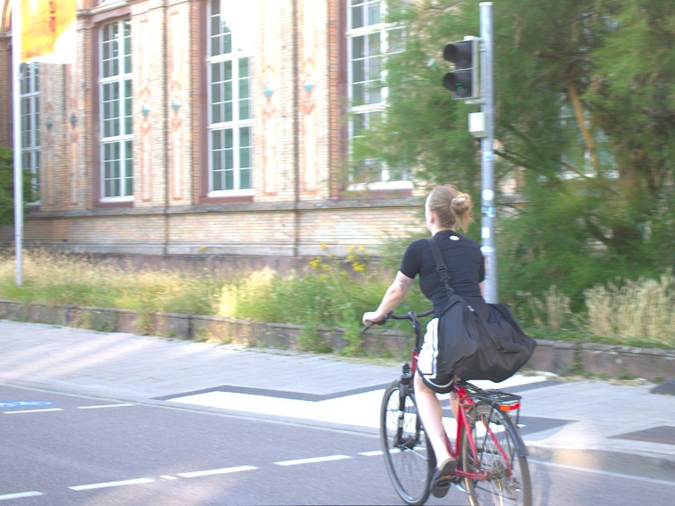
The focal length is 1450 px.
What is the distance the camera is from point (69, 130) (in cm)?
3535

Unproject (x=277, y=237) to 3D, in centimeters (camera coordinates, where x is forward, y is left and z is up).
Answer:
(2792, 116, 29)

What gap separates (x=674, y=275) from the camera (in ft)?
46.9

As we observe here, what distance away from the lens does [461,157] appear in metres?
15.5

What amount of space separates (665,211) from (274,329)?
208 inches

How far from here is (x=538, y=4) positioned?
1405cm

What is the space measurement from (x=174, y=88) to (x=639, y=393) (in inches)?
795

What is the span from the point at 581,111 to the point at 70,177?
2107 centimetres

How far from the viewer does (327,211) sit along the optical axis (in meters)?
26.5

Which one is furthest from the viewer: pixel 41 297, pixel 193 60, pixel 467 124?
pixel 193 60

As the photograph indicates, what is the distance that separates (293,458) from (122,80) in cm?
2499

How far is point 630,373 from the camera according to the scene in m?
12.8

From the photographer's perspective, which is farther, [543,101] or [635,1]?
[543,101]

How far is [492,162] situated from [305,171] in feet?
37.4

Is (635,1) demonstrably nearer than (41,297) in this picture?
Yes

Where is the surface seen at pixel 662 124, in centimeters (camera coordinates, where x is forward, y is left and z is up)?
(1529, -344, 136)

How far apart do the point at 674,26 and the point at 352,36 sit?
12.9 m

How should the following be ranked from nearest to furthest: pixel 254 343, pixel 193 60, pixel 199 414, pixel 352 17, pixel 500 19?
pixel 199 414
pixel 500 19
pixel 254 343
pixel 352 17
pixel 193 60

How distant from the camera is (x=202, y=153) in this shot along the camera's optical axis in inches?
1193

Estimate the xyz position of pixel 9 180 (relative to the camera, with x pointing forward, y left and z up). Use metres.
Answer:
(33.78, 7.64, 1.69)

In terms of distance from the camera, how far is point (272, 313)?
1752cm

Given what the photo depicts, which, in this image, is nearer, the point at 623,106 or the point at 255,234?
the point at 623,106

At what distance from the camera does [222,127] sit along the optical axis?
3023cm
